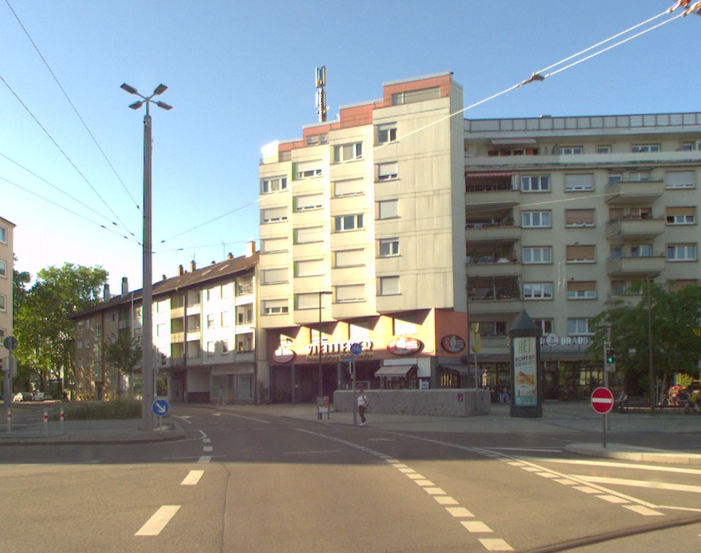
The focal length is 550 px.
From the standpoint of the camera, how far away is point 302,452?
13967 mm

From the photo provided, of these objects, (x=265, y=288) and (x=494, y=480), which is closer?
(x=494, y=480)

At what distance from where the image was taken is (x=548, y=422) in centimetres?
2747

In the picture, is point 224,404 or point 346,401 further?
point 224,404

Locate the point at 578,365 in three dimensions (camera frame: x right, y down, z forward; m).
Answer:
(17.03, 6.81, 43.59)

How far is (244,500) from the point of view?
7.21 meters

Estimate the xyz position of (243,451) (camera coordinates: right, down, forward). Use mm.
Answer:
(-3005, 4781, 14623)

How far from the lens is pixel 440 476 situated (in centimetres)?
965

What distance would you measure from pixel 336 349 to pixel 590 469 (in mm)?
35169

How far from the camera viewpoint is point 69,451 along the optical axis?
14903mm

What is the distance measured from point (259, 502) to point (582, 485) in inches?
207

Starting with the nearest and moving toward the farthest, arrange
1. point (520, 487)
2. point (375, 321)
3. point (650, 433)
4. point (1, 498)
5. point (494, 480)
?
point (1, 498) → point (520, 487) → point (494, 480) → point (650, 433) → point (375, 321)

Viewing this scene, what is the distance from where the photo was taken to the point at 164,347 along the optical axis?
61609 millimetres

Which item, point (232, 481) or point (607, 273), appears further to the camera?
point (607, 273)

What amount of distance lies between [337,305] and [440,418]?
52.3ft

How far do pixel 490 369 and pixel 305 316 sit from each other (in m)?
15.8

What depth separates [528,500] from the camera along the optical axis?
7653mm

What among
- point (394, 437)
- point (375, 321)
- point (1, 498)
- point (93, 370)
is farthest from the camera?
point (93, 370)

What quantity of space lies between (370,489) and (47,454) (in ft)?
34.6

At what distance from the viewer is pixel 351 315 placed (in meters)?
43.3

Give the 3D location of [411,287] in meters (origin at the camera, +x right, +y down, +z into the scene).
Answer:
(4.12, 0.92, 40.53)

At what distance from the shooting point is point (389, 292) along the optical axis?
40.8 m

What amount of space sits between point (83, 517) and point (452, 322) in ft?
121
